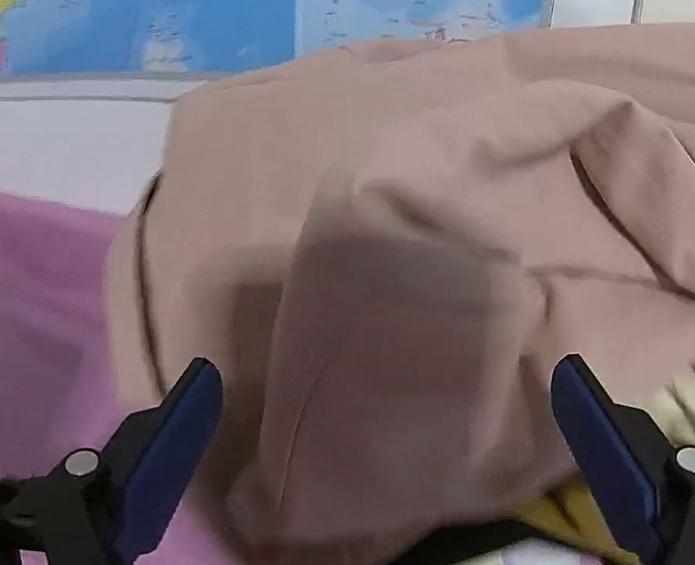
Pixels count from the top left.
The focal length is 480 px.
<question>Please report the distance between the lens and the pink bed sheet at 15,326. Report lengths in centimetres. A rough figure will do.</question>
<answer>31cm.</answer>
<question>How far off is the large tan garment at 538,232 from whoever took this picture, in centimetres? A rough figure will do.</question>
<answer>13cm.</answer>
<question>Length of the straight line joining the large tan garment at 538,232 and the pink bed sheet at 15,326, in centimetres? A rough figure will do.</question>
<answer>36cm.</answer>
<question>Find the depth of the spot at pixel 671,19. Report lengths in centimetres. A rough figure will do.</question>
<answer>17cm.</answer>
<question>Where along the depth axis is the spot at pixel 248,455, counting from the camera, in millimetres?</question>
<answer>171mm.</answer>
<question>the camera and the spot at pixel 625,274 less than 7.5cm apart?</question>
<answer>No.</answer>
